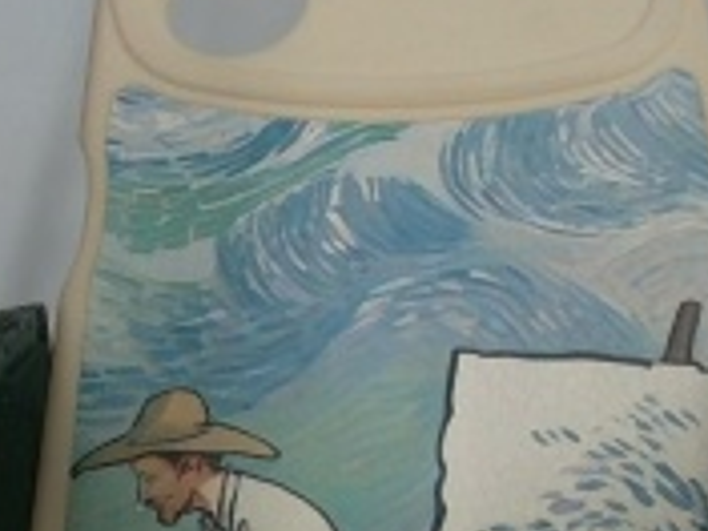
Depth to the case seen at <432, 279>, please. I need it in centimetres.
8.4 cm

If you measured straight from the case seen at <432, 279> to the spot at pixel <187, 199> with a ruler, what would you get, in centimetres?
2.6 cm

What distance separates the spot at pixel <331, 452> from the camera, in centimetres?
7.6 cm

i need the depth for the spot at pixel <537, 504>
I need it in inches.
2.9 in

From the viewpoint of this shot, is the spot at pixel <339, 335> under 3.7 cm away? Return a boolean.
false

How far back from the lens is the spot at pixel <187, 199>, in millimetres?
89 mm

